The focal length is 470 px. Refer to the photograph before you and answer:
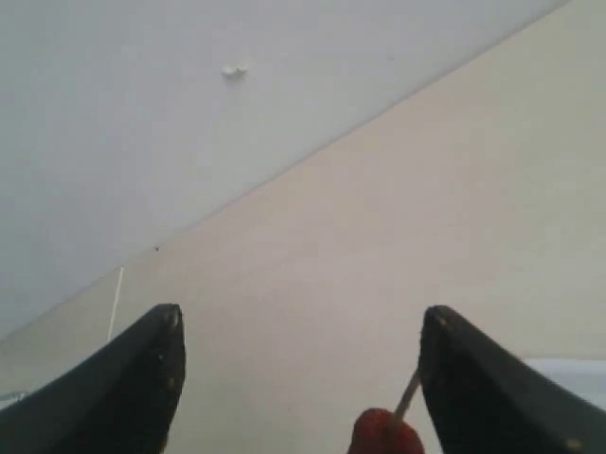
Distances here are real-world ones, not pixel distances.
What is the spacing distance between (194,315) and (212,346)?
0.203 ft

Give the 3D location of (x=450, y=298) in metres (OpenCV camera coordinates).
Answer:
(0.096, 0.058, 0.302)

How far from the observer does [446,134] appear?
0.34m

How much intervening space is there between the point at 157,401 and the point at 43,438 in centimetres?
3.9

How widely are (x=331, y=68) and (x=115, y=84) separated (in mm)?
173

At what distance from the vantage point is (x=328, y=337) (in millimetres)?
375

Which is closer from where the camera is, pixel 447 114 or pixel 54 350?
pixel 447 114

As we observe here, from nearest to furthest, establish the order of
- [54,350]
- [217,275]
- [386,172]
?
[386,172] → [217,275] → [54,350]

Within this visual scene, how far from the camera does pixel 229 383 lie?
1.501 feet

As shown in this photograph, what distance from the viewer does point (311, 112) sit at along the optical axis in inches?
15.88

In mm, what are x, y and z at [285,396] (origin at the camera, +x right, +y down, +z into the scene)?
(-13, 158, 392)

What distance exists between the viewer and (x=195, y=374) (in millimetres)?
510

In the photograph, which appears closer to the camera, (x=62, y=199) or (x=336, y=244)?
(x=336, y=244)

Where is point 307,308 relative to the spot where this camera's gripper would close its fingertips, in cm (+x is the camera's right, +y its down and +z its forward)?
(0.5, 5.5, 28.2)

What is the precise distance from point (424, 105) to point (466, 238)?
0.12m

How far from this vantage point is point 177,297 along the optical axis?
1.955 ft

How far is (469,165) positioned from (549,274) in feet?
0.30

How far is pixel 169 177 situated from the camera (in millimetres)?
510

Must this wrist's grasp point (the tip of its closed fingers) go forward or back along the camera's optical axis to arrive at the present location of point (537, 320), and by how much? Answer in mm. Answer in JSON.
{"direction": "forward", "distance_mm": 138}

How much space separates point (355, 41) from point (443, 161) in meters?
0.11

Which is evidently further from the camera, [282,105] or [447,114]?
[282,105]

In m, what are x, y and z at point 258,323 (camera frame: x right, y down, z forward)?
(-0.041, 0.110, 0.450)

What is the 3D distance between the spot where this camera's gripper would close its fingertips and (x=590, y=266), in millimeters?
196

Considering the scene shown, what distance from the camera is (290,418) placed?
38.1cm

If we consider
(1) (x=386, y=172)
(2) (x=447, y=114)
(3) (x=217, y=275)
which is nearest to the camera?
(2) (x=447, y=114)

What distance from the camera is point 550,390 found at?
0.08 m

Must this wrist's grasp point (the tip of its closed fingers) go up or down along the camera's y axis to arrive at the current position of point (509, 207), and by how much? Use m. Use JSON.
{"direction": "up", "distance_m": 0.032}
